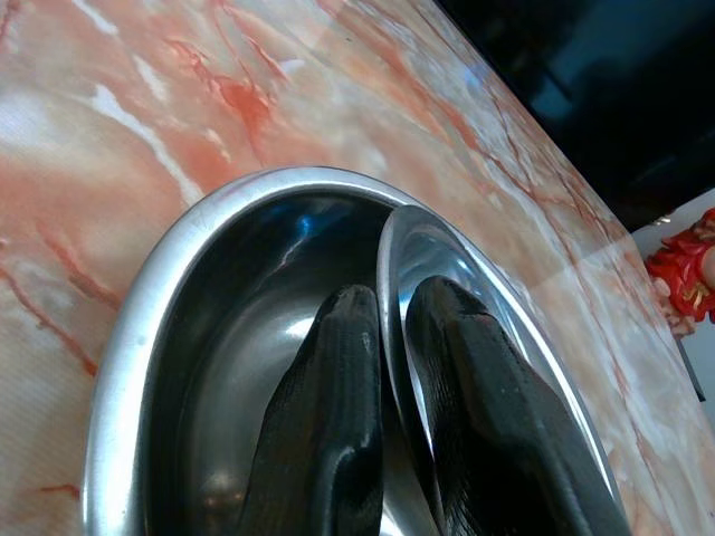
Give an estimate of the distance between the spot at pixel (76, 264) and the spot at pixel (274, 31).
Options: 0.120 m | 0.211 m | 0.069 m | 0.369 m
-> 0.211 m
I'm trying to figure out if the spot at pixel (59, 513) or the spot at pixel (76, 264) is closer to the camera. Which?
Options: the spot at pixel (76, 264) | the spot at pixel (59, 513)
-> the spot at pixel (59, 513)
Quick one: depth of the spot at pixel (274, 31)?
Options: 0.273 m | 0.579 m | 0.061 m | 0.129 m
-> 0.273 m
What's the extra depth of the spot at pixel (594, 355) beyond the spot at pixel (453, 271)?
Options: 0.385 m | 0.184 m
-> 0.184 m
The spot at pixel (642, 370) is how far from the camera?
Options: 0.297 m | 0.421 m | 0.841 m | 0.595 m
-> 0.421 m
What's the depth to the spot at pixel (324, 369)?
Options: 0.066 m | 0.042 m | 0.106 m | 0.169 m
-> 0.066 m
